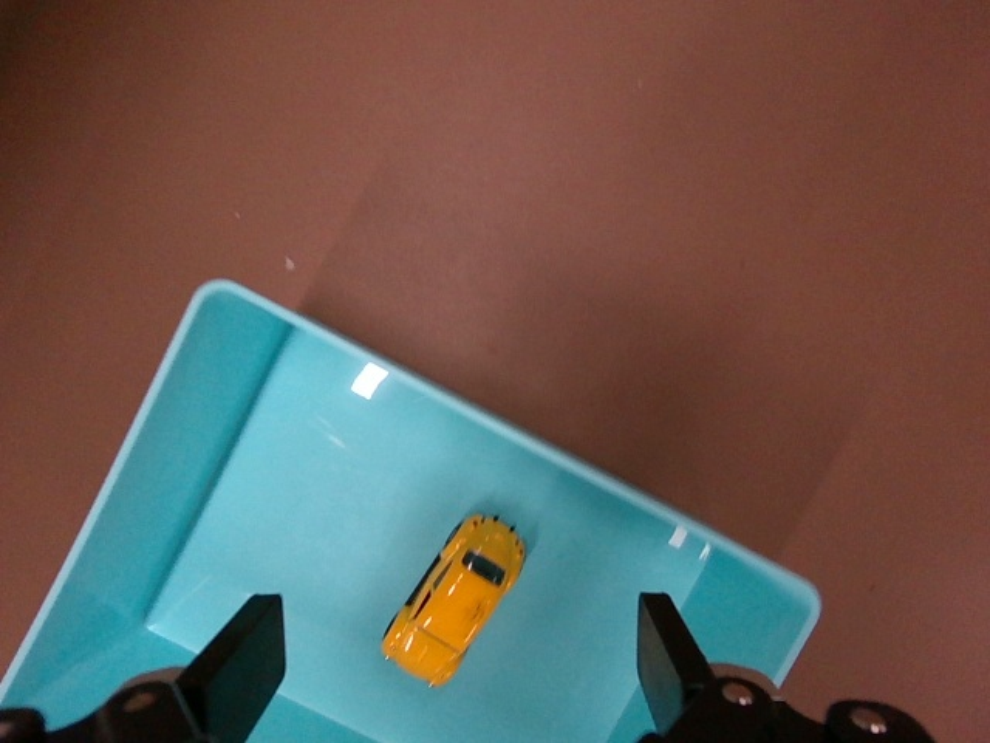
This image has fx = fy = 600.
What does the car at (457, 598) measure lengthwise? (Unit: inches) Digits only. 3.7
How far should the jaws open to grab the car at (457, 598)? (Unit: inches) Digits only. 1.6
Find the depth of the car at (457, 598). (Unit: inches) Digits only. 12.4
